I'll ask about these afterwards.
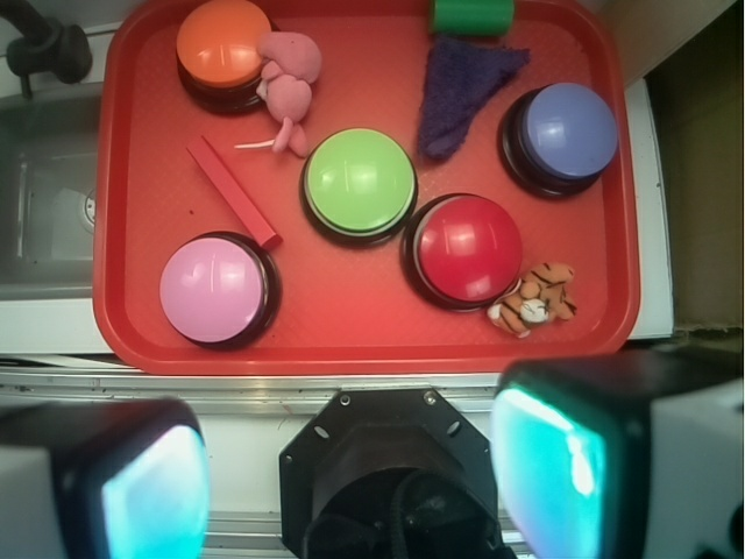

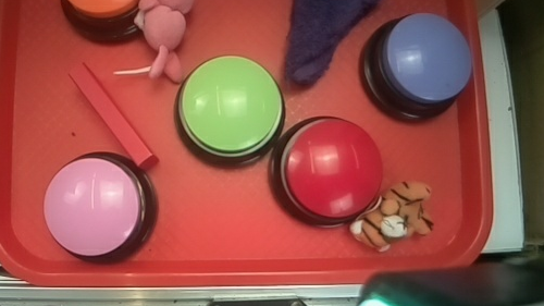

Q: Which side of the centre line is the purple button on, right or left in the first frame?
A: left
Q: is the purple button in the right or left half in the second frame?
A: left
